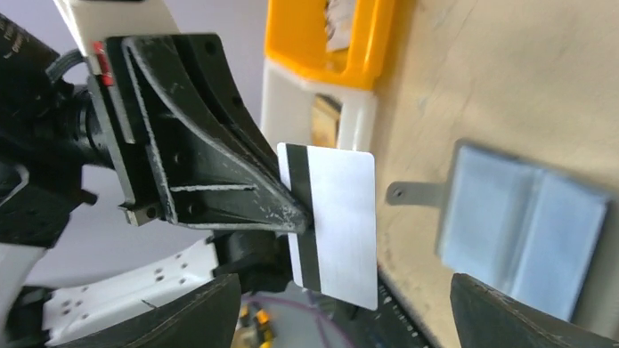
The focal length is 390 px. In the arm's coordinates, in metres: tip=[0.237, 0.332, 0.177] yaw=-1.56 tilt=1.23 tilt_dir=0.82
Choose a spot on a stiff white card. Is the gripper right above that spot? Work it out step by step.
Stiff white card: at (326, 174)
Going straight down, the gripper lands at: (572, 253)
Gap right in the image ≈ -0.039 m
Gap up in the image ≈ 0.042 m
Image right, in the arm's axes = (cos(yaw), sin(yaw)) = (cos(-1.56), sin(-1.56)) = (0.011, -1.000)
Image up, in the arm's axes = (-sin(yaw), cos(yaw)) = (1.000, 0.011)
Move = gap right · image right + gap up · image up = -0.039 · (0.011, -1.000) + 0.042 · (1.000, 0.011) = (0.042, 0.039) m
Goal = tip + move = (0.237, 0.332) + (0.042, 0.039) = (0.279, 0.371) m
Distance to move = √(0.042² + 0.039²) = 0.057 m
Lined up (within 0.02 m)? 0.057 ≥ 0.02, so no
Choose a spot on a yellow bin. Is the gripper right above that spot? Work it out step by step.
Yellow bin: at (350, 67)
Going straight down, the gripper lands at: (572, 253)
Gap right in the image ≈ -0.204 m
Gap up in the image ≈ 0.144 m
Image right, in the arm's axes = (cos(yaw), sin(yaw)) = (cos(-1.56), sin(-1.56)) = (0.011, -1.000)
Image up, in the arm's axes = (-sin(yaw), cos(yaw)) = (1.000, 0.011)
Move = gap right · image right + gap up · image up = -0.204 · (0.011, -1.000) + 0.144 · (1.000, 0.011) = (0.142, 0.206) m
Goal = tip + move = (0.237, 0.332) + (0.142, 0.206) = (0.379, 0.538) m
Distance to move = √(0.142² + 0.206²) = 0.250 m
Lined up (within 0.02 m)? 0.250 ≥ 0.02, so no
